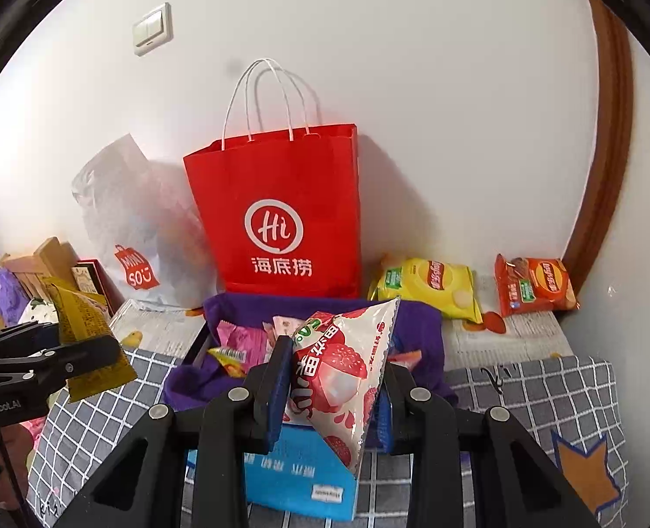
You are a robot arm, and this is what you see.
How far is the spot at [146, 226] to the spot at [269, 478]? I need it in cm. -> Estimated: 36.9 centimeters.
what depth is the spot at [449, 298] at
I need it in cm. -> It's 38.9 centimeters away.
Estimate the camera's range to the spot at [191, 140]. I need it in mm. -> The camera is 389 millimeters from the spot at [191, 140].
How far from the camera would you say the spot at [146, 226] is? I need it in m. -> It's about 0.342 meters away.
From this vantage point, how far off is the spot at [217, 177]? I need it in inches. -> Close to 12.7 inches.
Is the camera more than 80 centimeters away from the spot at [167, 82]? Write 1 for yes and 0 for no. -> 0
